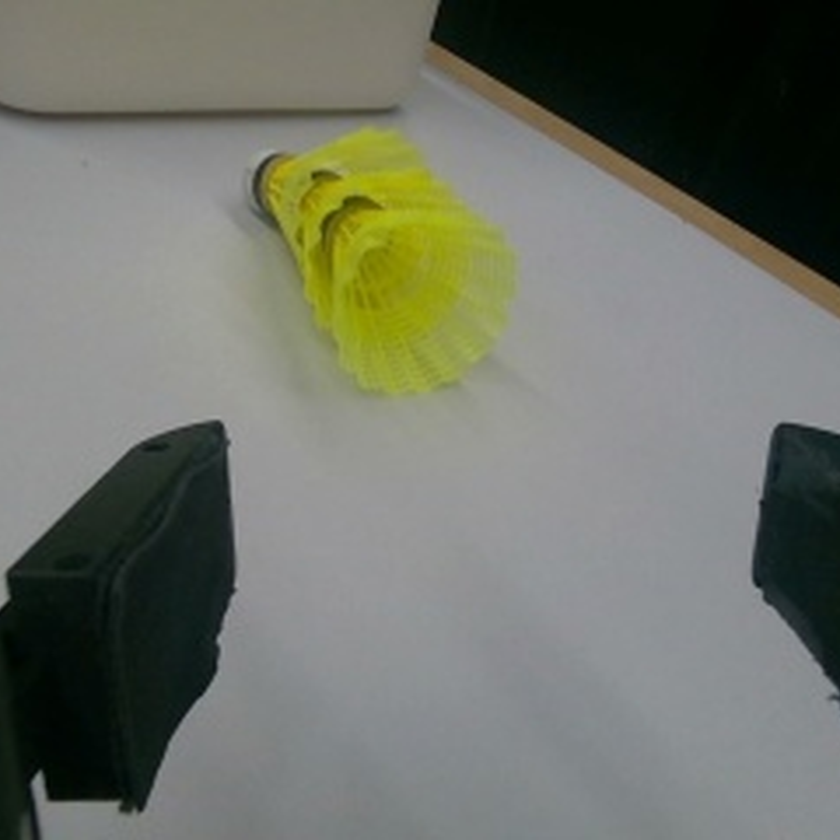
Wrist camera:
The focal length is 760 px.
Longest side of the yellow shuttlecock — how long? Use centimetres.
9.8
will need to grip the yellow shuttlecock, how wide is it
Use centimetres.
6.0
